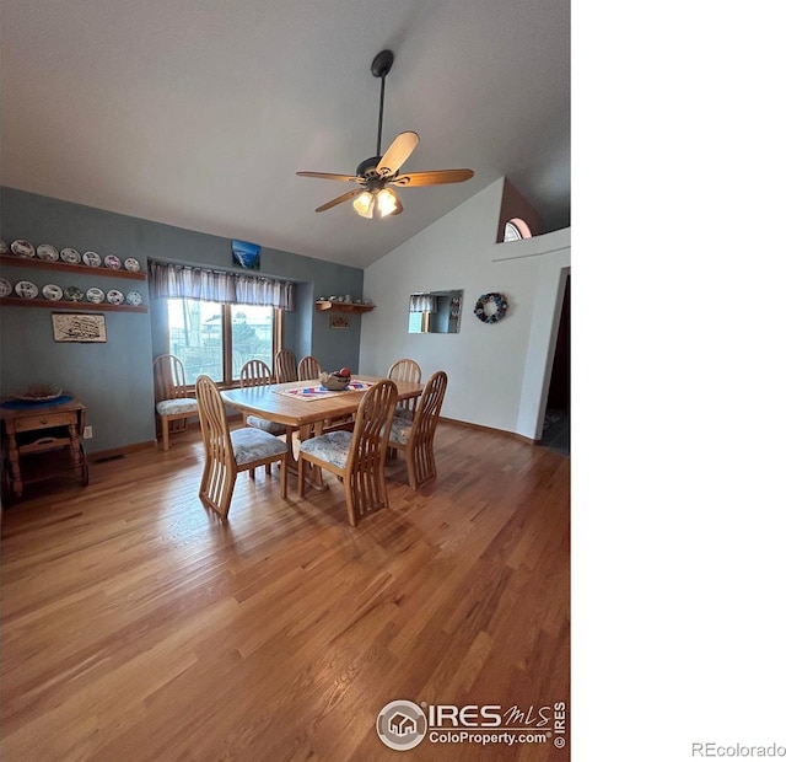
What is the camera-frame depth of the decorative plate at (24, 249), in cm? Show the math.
Edge pixels: (10, 248), (35, 248)
Physical size parallel to the image plane ≈ 18.3 cm
Size in pixels = 35 - 10 = 25 px
Focal length ≈ 300 px
Distance = focal length * physical size / size in pixels = 300 * 18.3 / 25 = 219.6 cm
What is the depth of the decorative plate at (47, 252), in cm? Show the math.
Edge pixels: (36, 252), (59, 252)
Physical size parallel to the image plane ≈ 17.4 cm
Size in pixels = 59 - 36 = 23 px
Distance = focal length * physical size / size in pixels = 300 * 17.4 / 23 = 227.0 cm
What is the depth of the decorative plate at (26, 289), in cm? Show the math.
Edge pixels: (14, 290), (38, 290)
Physical size parallel to the image plane ≈ 18.6 cm
Size in pixels = 38 - 14 = 24 px
Distance = focal length * physical size / size in pixels = 300 * 18.6 / 24 = 232.5 cm
